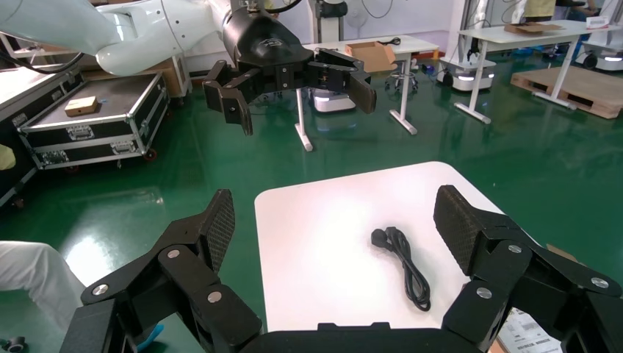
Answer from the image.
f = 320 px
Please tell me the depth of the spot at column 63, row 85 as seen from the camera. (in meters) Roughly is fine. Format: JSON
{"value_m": 2.78}
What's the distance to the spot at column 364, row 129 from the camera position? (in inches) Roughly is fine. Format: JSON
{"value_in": 120}
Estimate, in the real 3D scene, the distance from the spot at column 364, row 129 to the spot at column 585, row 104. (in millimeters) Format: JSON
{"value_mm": 2211}
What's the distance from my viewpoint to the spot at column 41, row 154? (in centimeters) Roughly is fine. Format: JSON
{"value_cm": 237}
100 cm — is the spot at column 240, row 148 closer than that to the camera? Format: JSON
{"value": false}
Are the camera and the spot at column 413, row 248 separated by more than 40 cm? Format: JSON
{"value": true}
